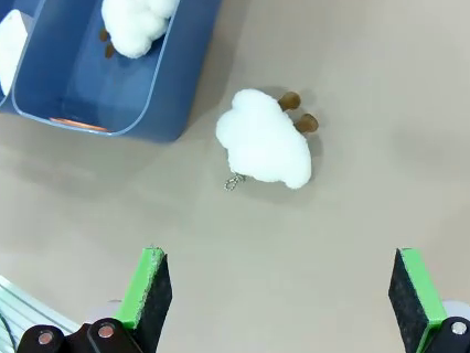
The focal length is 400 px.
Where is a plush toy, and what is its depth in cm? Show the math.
Pixel: (264, 137)
Edge pixels: (218, 139), (305, 138)
Apparent size = √((305 - 218)² + (139 - 138)²) = 87 px
Actual size ≈ 8.5 cm
Distance = focal length × actual size / apparent size = 400 × 8.5 / 87 = 39.1 cm
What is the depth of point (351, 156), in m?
0.386
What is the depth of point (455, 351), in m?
0.082
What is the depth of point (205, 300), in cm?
40.0
